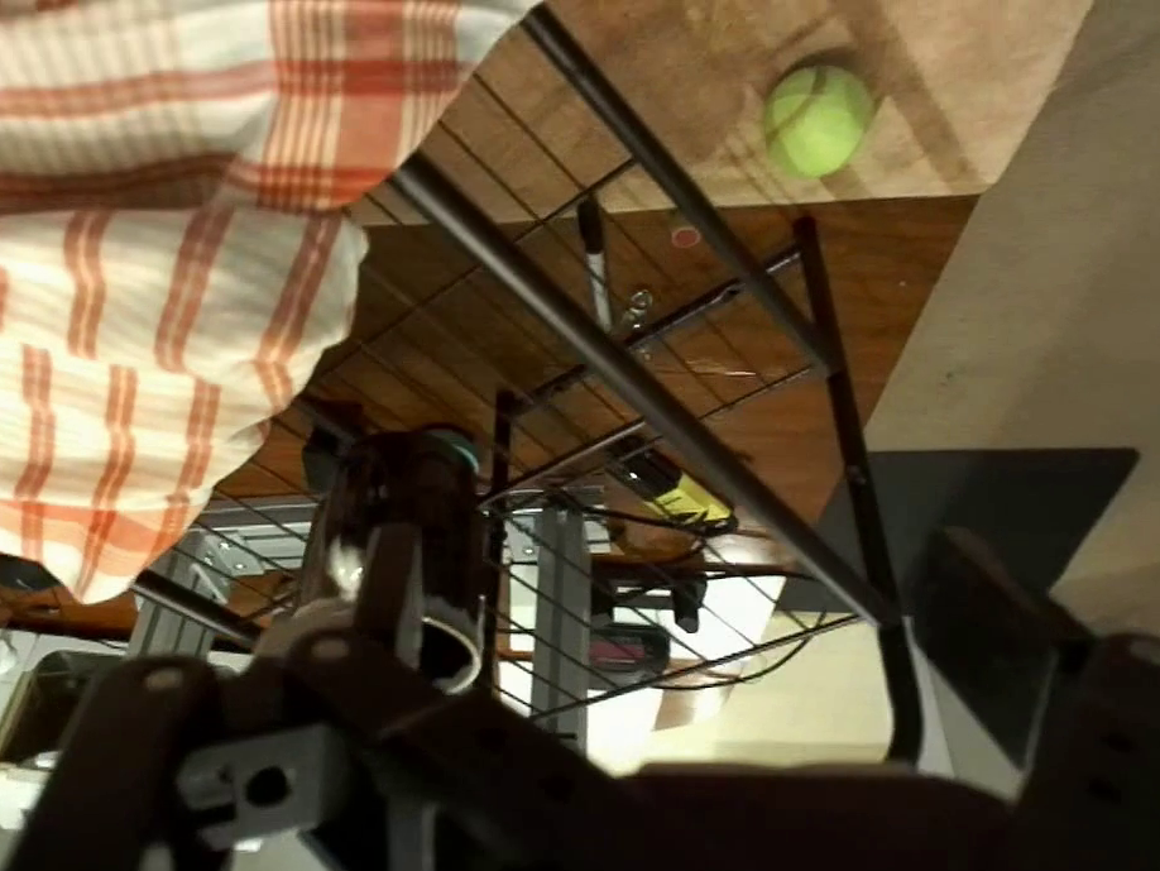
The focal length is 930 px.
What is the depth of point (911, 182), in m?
0.63
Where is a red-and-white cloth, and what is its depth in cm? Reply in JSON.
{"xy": [19, 248], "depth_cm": 25.4}
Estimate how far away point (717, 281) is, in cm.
69.1
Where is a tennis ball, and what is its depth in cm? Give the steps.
Pixel: (821, 109)
Edge pixels: (770, 96), (861, 142)
Apparent size = √((861 - 770)² + (142 - 96)²) = 102 px
Real size ≈ 6.1 cm
Distance from the camera = focal length × real size / apparent size = 930 × 6.1 / 102 = 55.6 cm
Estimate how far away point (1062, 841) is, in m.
0.07
